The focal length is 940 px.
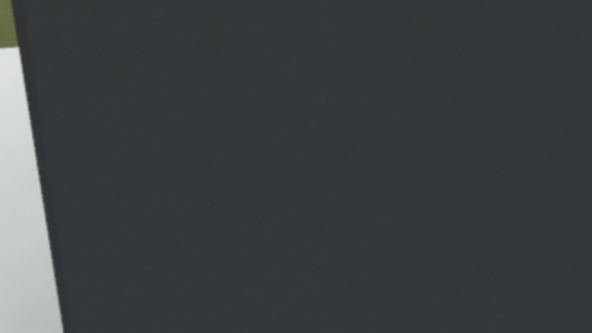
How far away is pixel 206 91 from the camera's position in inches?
11.08

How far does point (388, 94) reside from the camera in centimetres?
29.8

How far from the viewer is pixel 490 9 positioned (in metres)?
0.29

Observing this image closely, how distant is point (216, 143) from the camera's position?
0.956ft

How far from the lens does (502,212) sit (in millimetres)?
334

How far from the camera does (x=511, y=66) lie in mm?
305

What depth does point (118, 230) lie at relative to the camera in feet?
0.98

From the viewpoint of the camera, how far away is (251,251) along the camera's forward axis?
31.5 centimetres
